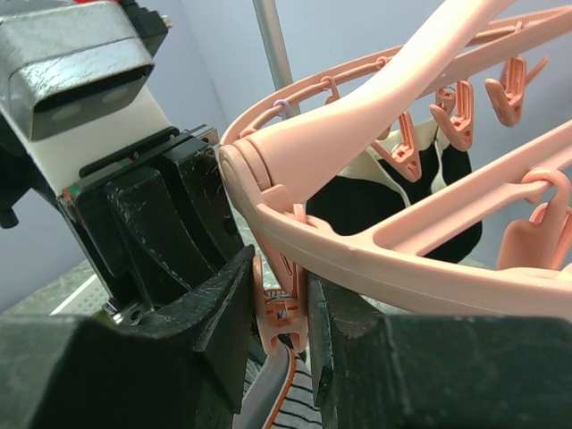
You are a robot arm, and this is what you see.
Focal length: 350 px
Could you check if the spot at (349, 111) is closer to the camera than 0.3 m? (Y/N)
Y
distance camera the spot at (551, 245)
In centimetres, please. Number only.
12.8
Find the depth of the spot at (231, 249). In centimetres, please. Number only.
17.3
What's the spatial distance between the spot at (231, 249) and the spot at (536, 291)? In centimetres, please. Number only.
12.8
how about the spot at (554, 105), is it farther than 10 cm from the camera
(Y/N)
Y
